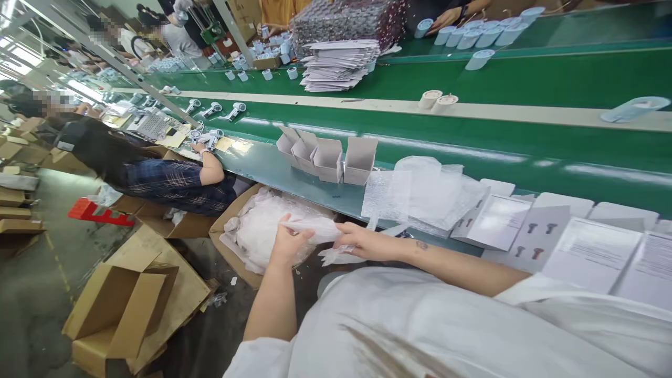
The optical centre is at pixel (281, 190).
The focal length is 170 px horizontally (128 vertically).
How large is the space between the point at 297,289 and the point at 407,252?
1.322 metres

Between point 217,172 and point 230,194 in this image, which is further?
point 230,194

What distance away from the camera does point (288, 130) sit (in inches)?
22.32

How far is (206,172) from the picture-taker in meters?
0.764

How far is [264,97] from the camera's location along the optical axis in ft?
3.310

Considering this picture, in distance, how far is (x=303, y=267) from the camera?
48.40 inches

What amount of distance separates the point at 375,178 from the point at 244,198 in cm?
61.8

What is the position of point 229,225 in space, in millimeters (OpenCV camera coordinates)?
(-283, 250, 896)

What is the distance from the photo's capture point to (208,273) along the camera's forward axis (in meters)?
1.457

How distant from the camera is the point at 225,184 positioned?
1024mm

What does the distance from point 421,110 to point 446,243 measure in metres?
0.640

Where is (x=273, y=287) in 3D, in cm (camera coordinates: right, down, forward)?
(-1.7, 25.2, 32.5)

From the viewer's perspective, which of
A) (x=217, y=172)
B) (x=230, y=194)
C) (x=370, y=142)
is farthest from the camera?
(x=230, y=194)

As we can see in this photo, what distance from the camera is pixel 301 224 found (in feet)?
1.223

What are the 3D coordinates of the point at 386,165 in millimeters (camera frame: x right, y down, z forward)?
(380, -119, 603)

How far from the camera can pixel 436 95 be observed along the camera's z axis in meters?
0.595

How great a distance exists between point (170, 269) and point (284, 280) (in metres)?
1.488

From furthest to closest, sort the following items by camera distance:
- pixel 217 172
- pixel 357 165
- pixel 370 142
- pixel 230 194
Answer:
1. pixel 230 194
2. pixel 217 172
3. pixel 357 165
4. pixel 370 142

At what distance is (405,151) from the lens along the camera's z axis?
23.54 inches

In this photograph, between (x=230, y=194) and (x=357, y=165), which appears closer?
(x=357, y=165)

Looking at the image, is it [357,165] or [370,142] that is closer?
[370,142]

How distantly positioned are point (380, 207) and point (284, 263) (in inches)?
15.77

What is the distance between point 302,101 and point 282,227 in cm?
89.4
